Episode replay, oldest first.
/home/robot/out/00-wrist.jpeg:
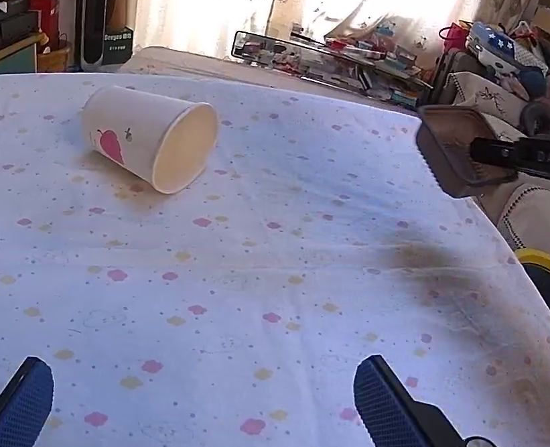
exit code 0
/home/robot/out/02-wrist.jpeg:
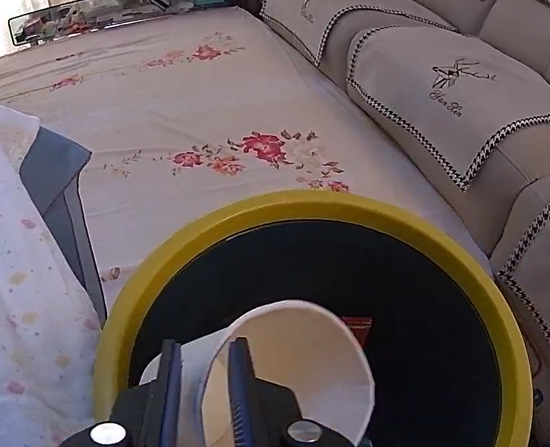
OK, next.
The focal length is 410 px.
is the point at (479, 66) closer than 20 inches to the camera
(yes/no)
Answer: No
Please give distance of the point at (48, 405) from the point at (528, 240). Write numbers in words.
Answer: Thirty-two inches
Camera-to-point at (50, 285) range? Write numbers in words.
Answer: Eight inches
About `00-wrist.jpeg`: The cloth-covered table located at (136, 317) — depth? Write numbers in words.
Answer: Eight inches
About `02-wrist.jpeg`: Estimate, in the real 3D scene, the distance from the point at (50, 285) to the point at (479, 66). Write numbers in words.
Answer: Forty-three inches
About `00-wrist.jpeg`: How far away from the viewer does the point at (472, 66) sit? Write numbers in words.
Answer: Eighty-three inches
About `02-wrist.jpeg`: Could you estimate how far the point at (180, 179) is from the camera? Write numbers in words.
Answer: Forty inches
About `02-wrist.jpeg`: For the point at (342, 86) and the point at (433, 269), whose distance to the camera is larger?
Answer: The point at (342, 86)
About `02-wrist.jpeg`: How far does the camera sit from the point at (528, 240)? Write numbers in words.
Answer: Twenty-seven inches
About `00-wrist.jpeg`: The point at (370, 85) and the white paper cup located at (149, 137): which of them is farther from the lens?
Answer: The point at (370, 85)
